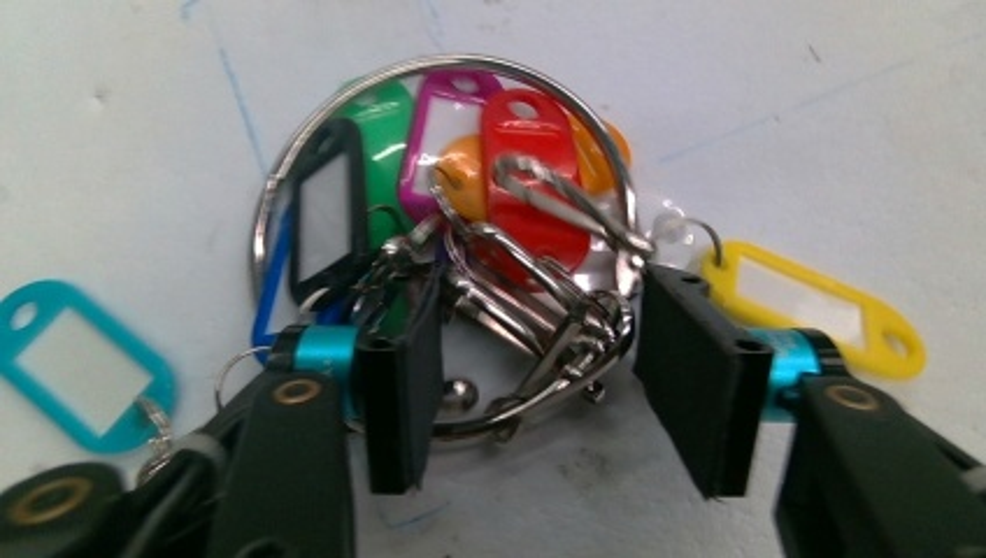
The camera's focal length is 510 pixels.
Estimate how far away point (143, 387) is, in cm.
10.8
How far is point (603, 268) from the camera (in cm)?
10.6
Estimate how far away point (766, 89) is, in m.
0.13
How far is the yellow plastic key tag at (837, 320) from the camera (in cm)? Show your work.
Actual span ≈ 5.1 cm
Endpoints: (703, 265), (924, 356)
Apparent span = √((924 - 703)² + (356 - 265)²) = 239 px
Distance = focal length · actual span / apparent span = 510 · 5.1 / 239 = 10.9 cm
